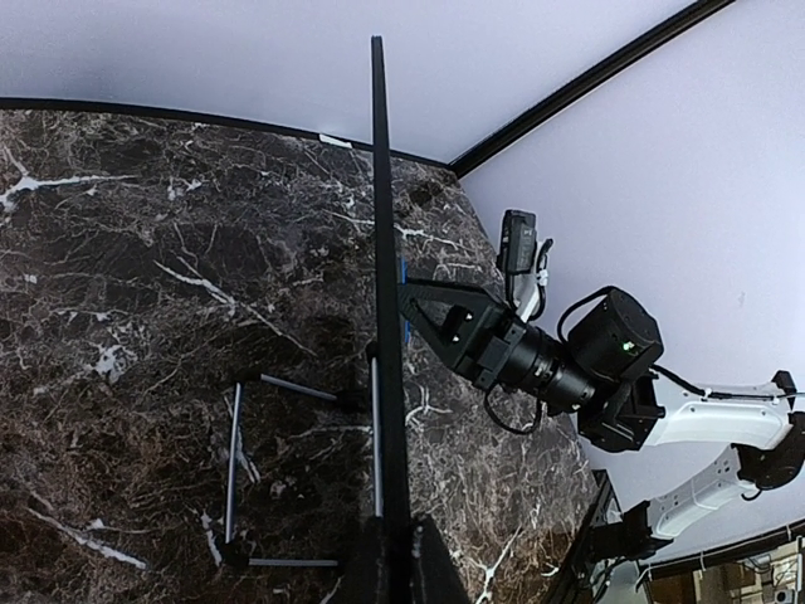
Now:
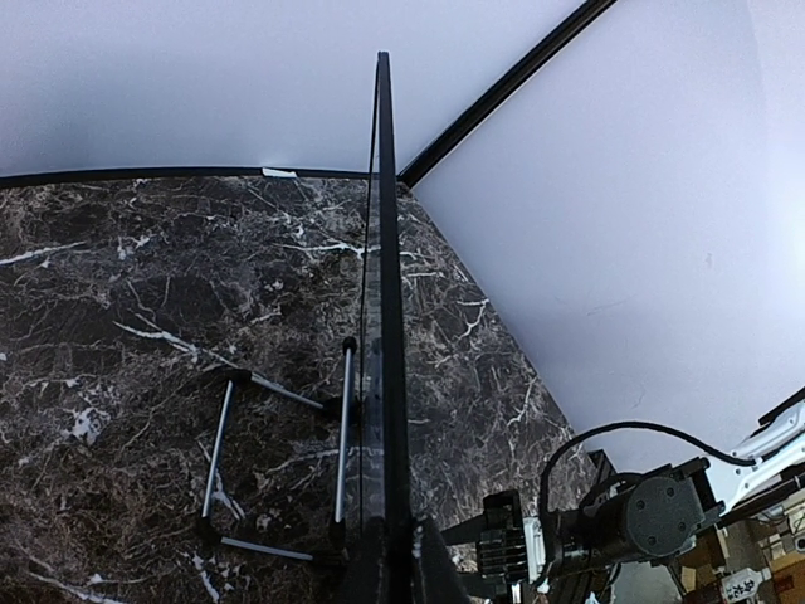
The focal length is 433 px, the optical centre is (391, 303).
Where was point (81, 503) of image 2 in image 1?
[93, 443]
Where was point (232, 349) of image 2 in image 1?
[270, 308]
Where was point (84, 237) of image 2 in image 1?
[135, 171]
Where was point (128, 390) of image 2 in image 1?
[160, 333]
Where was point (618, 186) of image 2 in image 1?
[664, 211]
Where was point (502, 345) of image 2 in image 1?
hidden
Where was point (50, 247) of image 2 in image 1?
[99, 175]
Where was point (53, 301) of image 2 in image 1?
[94, 230]
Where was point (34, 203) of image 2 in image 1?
[88, 129]
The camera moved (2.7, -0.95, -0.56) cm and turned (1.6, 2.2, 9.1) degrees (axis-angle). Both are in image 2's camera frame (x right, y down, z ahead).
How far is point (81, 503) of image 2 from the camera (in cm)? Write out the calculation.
In image 1: (93, 443)
Lens distortion: too large to triangulate
Depth by eye ≈ 22.1 cm
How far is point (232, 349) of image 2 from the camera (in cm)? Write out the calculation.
In image 1: (270, 308)
Lens distortion: too large to triangulate
Depth by eye ≈ 38.4 cm
